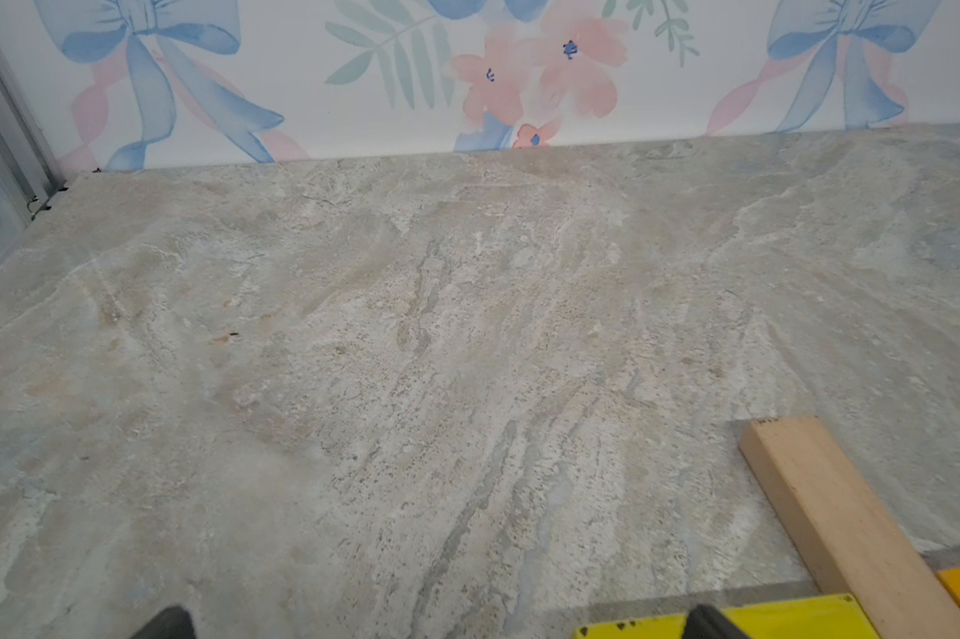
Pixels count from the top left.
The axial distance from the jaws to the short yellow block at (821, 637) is 3.3 centimeters.
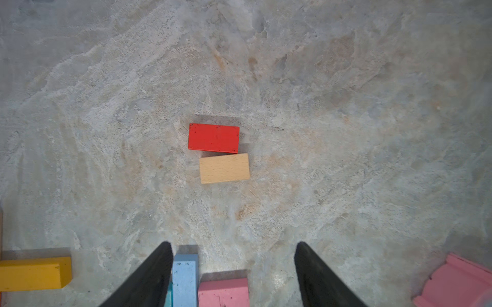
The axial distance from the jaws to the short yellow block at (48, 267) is 6.2 centimeters.
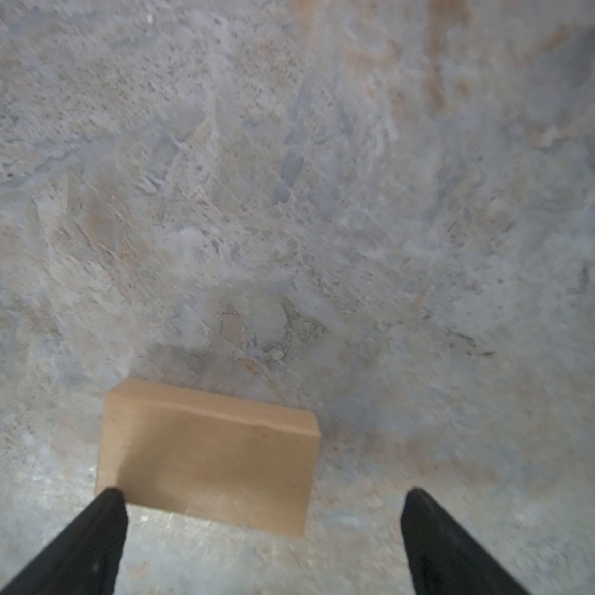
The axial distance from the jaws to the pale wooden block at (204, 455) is 0.7 centimeters.
